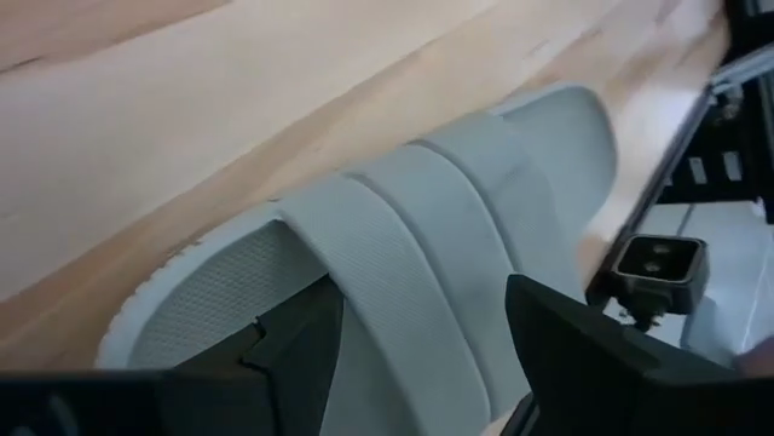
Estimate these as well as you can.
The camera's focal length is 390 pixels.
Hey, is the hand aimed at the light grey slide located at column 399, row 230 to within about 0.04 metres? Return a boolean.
true
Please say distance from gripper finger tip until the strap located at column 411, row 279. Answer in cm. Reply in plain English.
The separation between the fingertips and the strap located at column 411, row 279 measures 0.6 centimetres.
